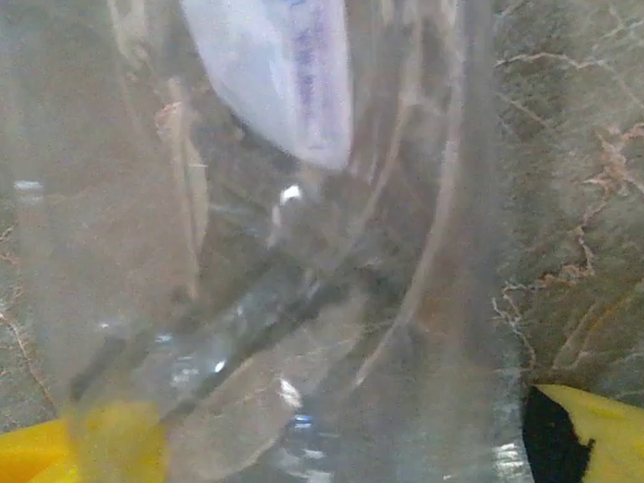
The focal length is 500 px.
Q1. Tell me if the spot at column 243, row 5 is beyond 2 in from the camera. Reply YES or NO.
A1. YES.

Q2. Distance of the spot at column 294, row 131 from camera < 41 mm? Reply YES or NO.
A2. NO.

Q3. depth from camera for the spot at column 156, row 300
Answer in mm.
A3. 110 mm.

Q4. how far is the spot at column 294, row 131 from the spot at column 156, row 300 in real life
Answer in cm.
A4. 5.0 cm.

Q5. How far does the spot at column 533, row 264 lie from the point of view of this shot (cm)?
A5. 8.5 cm.

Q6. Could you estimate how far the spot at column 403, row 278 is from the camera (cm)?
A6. 9.3 cm.

